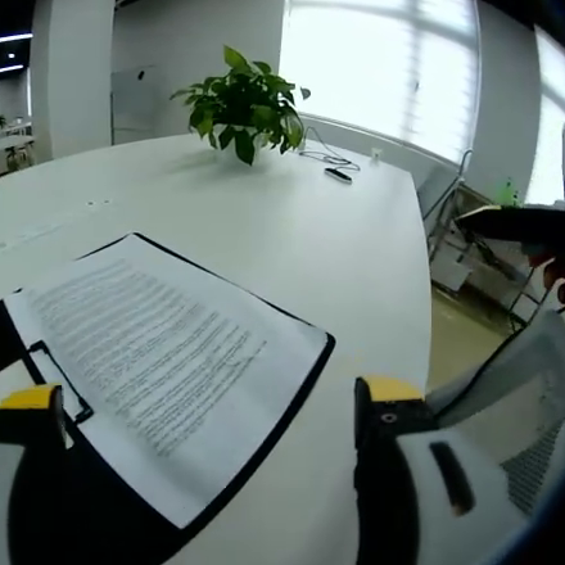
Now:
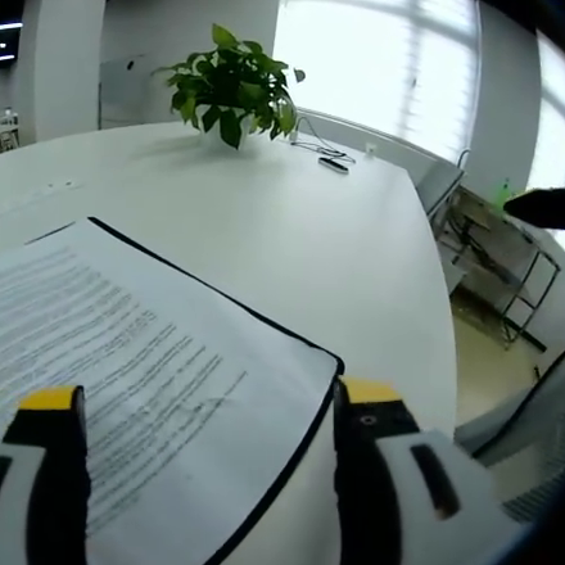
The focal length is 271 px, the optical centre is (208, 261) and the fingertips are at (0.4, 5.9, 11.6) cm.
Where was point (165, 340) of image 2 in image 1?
[212, 323]
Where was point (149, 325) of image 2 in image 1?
[200, 313]
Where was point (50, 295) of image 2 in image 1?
[120, 296]
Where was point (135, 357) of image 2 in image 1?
[192, 334]
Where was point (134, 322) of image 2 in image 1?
[188, 312]
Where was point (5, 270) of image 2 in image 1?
[76, 278]
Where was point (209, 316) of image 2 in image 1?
[240, 306]
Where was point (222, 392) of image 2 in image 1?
[252, 353]
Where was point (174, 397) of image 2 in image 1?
[221, 358]
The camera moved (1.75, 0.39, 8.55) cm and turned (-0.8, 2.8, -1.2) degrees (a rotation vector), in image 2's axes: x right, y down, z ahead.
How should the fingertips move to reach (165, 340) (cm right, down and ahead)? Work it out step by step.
Same point in image 1: (212, 323)
Lens distortion: small
With the camera's turn undone = (212, 323) rotated by (0.8, -2.8, 1.2) degrees = (198, 319)
Disparity in x = 198 - 165 = 33 px
Pixels from centre = 198 - 208 = -10 px
Depth = (focal length × move right - pixels from centre × move ahead) / disparity = (271 × 1.75 - (-10) × 8.55) / 33 = (474.25 - (-85.5)) / 33 = 559.75 / 33 = 17.0 cm
Right of the camera ≈ -2.8 cm
Down from the camera ≈ 5.2 cm
Offset = (right, down, depth) - fingertips = (-2.8, 5.2, 17.0) - (0.4, 5.9, 11.6) = (-3.2, -0.7, 5.4) cm
Between the fingers? no
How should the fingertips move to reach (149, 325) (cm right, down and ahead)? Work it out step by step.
Same point in image 1: (200, 313)
Lens distortion: small
With the camera's turn undone = (200, 313) rotated by (0.8, -2.8, 1.2) degrees = (186, 309)
Disparity in x = 186 - 149 = 37 px
Pixels from centre = 186 - 208 = -22 px
Depth = (focal length × move right - pixels from centre × move ahead) / disparity = (271 × 1.75 - (-22) × 8.55) / 37 = (474.25 - (-188.1)) / 37 = 662.35 / 37 = 17.9 cm
Right of the camera ≈ -4.0 cm
Down from the camera ≈ 4.4 cm
Offset = (right, down, depth) - fingertips = (-4.0, 4.4, 17.9) - (0.4, 5.9, 11.6) = (-4.4, -1.5, 6.3) cm
Between the fingers? no
